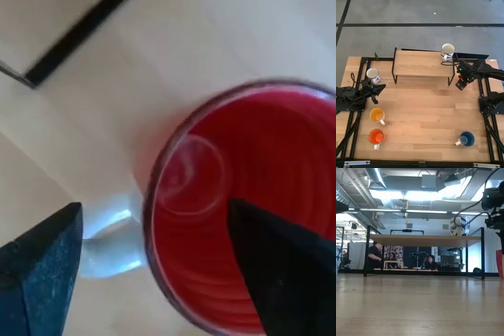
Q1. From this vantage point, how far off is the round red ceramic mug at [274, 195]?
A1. around 16.9 cm

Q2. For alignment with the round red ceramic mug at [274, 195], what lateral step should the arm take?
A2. right 7.3 cm

